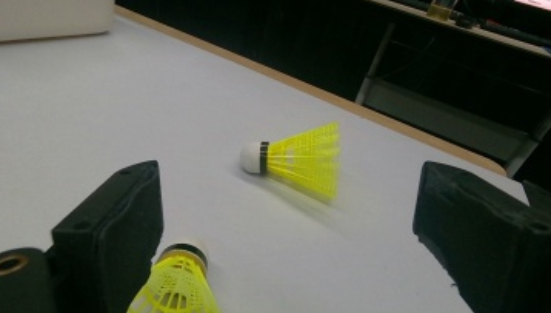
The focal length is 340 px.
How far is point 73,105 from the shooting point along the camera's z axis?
0.302 metres

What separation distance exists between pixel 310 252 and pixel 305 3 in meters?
1.582

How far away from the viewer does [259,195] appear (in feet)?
0.868

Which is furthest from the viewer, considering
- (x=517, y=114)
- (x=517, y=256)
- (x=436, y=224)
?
(x=517, y=114)

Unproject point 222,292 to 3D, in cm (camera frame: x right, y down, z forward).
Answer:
(-3.0, 7.6, 18.6)

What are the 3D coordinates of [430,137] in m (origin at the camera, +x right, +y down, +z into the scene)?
(0.232, -0.028, 0.513)

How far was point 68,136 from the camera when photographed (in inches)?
10.33

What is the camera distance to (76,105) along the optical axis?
0.993 feet

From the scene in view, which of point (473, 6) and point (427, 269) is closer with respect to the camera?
point (427, 269)

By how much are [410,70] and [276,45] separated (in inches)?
26.38

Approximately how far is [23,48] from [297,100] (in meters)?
0.333

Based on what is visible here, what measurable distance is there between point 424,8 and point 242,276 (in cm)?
142.0

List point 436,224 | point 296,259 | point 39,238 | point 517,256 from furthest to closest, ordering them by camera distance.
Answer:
point 296,259
point 39,238
point 436,224
point 517,256

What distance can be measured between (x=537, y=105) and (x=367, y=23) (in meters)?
0.819

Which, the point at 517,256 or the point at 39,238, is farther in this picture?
the point at 39,238

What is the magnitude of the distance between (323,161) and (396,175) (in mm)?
128

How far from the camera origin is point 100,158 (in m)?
0.252

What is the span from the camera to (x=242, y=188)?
265mm

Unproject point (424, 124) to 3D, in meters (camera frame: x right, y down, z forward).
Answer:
(0.752, -0.164, 1.733)

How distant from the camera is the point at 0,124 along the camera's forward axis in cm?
25.3

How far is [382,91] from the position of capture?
1.737 meters

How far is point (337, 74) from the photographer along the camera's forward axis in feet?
5.754

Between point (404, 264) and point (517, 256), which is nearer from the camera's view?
point (517, 256)
